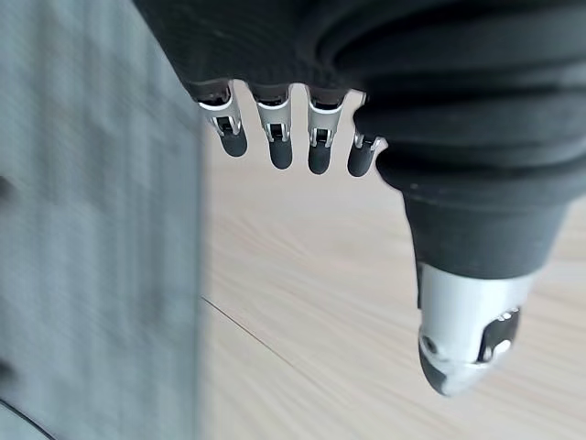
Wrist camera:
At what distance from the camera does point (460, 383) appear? approximately 3.1 inches
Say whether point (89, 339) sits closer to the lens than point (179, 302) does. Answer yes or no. yes
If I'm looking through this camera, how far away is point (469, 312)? approximately 2.6 inches
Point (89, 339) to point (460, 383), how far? approximately 27.4 inches
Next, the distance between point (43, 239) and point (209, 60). approximately 24.0 inches
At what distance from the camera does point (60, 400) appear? approximately 21.7 inches
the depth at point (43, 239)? approximately 20.0 inches
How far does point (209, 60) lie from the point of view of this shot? approximately 3.0 inches
